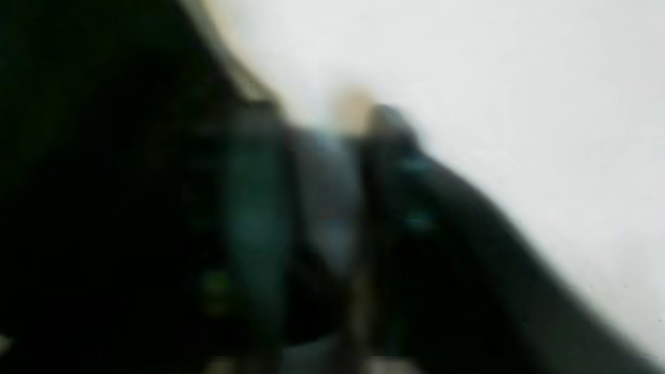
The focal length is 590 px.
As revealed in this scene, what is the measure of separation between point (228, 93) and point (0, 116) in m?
0.04

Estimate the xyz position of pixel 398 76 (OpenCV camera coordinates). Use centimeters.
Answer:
(1.1, -1.9, 10.3)

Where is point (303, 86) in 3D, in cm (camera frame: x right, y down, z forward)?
(-0.5, -1.8, 10.3)

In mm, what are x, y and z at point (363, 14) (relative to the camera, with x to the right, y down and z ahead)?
(5, -30, 102)

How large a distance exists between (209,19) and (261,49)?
1.1 centimetres

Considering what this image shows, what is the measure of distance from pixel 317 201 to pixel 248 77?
25 millimetres

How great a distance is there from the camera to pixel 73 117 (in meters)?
0.10

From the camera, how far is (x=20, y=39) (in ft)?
0.34

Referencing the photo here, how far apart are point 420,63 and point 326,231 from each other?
0.03 metres

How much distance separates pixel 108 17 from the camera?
10.3cm

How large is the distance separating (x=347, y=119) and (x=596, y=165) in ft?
0.15

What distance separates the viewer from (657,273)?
105 mm

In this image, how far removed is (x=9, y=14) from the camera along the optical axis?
0.339 ft

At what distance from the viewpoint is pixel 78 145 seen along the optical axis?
105 millimetres

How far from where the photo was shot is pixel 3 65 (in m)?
0.10

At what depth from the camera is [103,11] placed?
103mm

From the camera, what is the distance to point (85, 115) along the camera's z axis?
104mm
